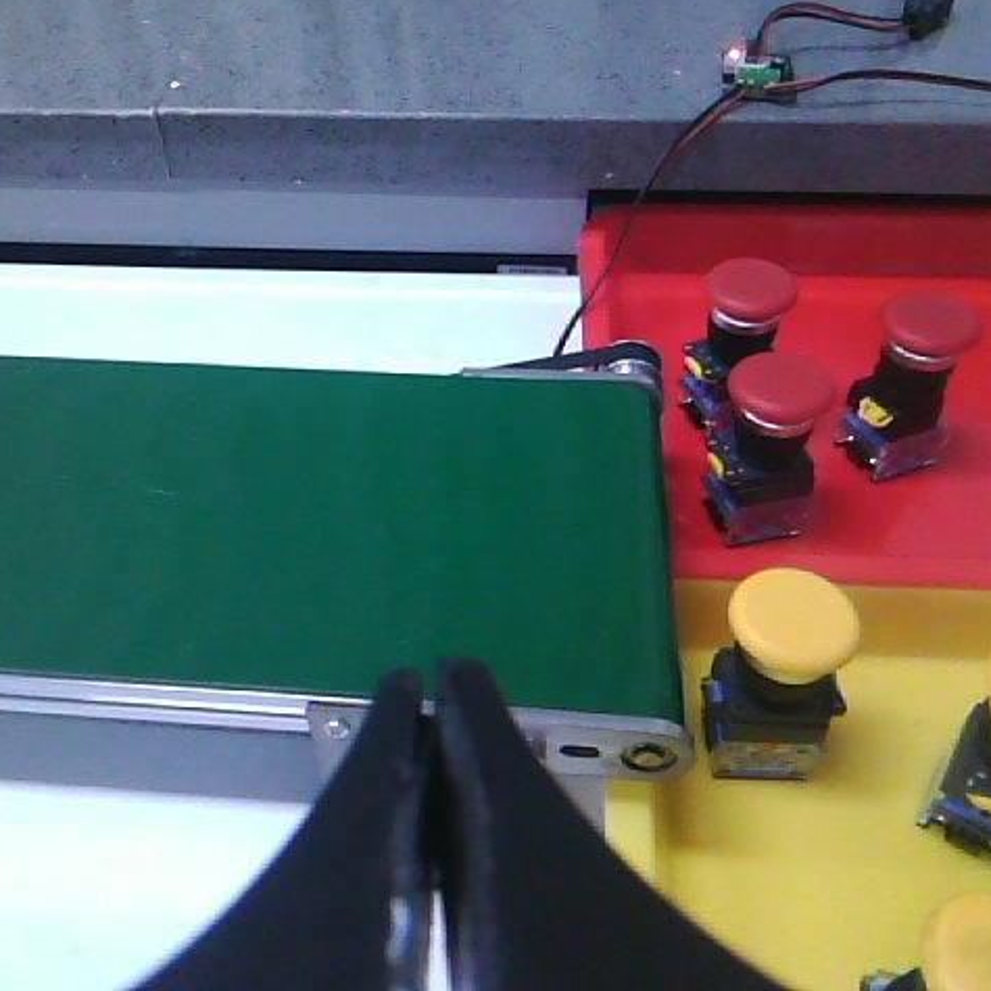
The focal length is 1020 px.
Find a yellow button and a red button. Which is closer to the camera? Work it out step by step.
Yellow button: pixel (793, 620), depth ≈ 30.6 cm
Red button: pixel (747, 286), depth ≈ 42.3 cm
Depths: 30.6 < 42.3
Closer to the camera: yellow button
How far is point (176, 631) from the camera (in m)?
0.323
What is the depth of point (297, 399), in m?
0.399
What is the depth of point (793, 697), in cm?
31.6
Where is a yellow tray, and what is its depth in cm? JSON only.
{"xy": [816, 877], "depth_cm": 32.8}
